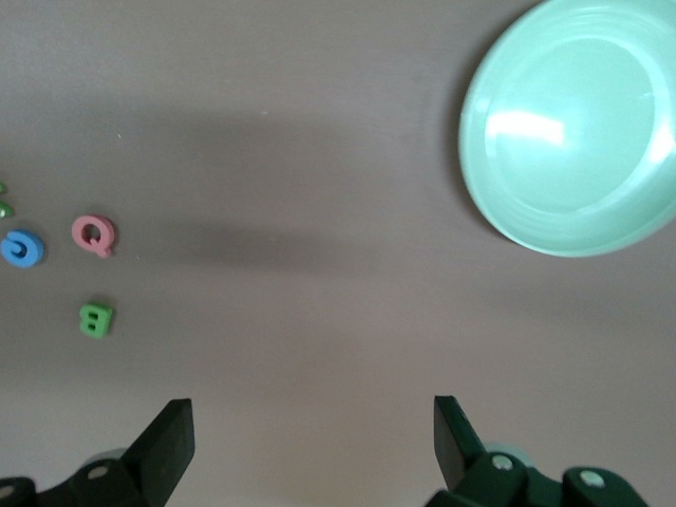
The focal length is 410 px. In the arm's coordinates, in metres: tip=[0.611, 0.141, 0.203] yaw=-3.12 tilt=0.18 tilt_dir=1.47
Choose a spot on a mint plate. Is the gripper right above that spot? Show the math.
Mint plate: at (576, 138)
Going straight down, the gripper lands at: (330, 254)
Error right in the image ≈ 0.201 m
Error up in the image ≈ 0.096 m
Image right, in the arm's axes = (cos(yaw), sin(yaw)) = (cos(-3.12), sin(-3.12)) = (-1.000, -0.022)
Image up, in the arm's axes = (-sin(yaw), cos(yaw)) = (0.022, -1.000)
Move = error right × image right + error up × image up = 0.201 × (-1.000, -0.022) + 0.096 × (0.022, -1.000) = (-0.199, -0.100) m
Target = tip + move = (0.611, 0.141) + (-0.199, -0.100) = (0.412, 0.041) m
Distance to move = √((-0.199)² + (-0.100)²) = 0.223 m
Lined up (within 0.02 m)? 0.223 ≥ 0.02, so no
